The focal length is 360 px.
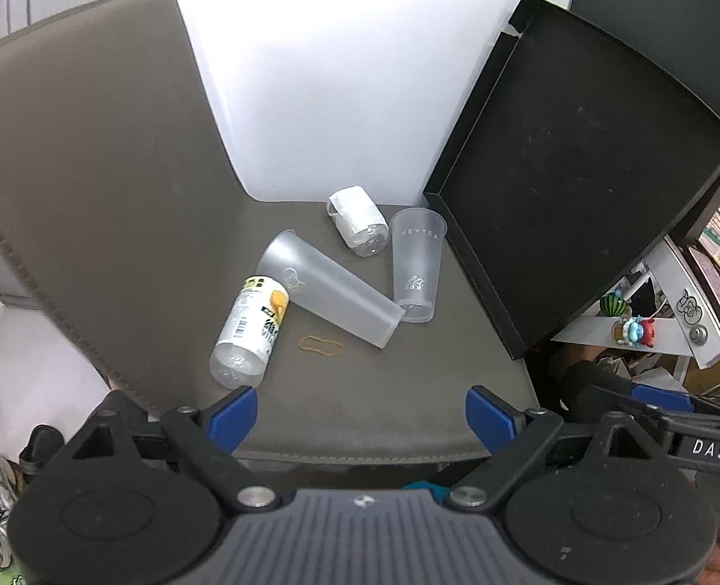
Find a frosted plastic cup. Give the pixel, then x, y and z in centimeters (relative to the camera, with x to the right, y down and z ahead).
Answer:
(330, 293), at (-3.5, 0.1, 44.0)

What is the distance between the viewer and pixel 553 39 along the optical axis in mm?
359

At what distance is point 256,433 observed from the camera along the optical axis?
0.36 meters

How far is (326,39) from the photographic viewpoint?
41.9cm

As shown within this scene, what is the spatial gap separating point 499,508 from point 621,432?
0.05m

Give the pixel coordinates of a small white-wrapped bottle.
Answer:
[360, 220]

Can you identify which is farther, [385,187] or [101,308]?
[385,187]

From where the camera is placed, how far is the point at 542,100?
1.333 feet

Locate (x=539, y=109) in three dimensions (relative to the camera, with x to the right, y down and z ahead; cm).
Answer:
(24.6, -25.8, 41.7)

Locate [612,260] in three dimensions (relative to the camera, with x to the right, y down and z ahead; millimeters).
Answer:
(292, -41, 351)

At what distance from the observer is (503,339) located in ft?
1.65

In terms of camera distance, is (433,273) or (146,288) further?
(433,273)

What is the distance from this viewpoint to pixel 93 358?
8.08 inches

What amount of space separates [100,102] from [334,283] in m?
0.33

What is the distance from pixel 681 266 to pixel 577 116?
0.729ft

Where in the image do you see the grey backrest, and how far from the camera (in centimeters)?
(99, 174), 21.8 centimeters

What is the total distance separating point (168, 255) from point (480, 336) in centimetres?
41.7

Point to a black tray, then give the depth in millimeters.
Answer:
[576,169], 382 millimeters

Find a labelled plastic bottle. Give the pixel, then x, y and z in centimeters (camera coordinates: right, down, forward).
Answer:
[250,332], at (-11.6, 4.2, 37.3)

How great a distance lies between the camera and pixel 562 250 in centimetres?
42.1

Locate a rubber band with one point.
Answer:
(321, 347)

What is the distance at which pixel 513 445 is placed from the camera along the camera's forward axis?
77mm

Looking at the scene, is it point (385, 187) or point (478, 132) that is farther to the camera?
point (385, 187)
